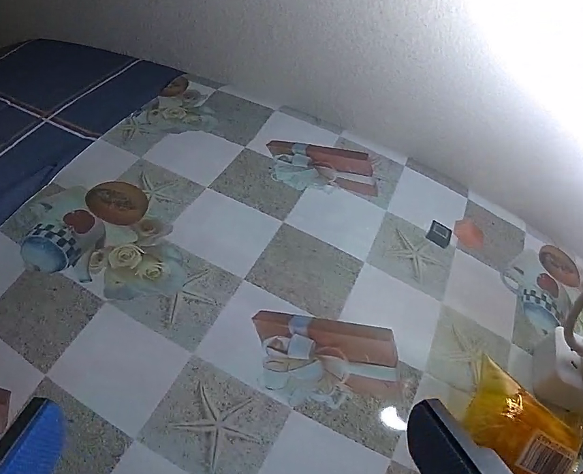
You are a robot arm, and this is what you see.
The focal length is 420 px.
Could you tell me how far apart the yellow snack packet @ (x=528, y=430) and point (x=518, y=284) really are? 15.4 centimetres
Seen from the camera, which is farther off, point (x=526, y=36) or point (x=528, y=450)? point (x=526, y=36)
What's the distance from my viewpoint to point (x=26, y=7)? 43.5 centimetres
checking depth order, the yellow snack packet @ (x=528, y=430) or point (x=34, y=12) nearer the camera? the yellow snack packet @ (x=528, y=430)
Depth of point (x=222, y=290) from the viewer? 26.1 centimetres
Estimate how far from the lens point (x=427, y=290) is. 29.3 centimetres
